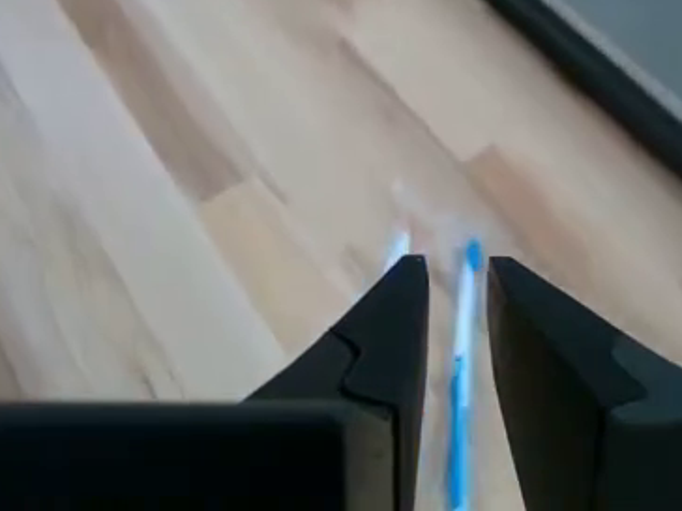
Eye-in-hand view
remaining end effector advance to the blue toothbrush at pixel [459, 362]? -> 135 millimetres
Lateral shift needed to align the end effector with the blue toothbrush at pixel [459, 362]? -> Right: 17 millimetres
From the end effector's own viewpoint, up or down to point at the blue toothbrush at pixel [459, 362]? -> Down
